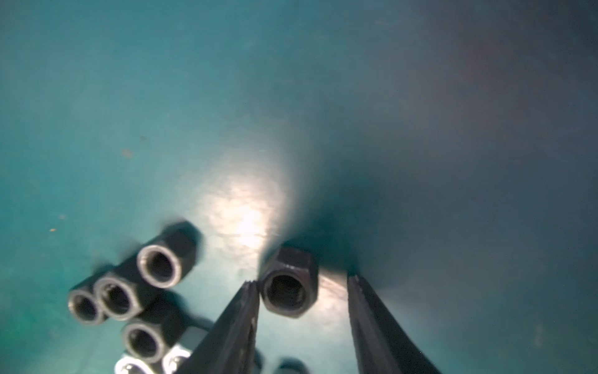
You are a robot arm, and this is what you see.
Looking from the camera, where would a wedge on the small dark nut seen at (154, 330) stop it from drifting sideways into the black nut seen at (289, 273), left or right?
right
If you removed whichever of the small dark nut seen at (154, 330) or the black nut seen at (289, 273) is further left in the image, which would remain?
the black nut
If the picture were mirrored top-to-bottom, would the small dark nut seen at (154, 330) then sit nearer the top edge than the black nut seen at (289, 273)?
yes
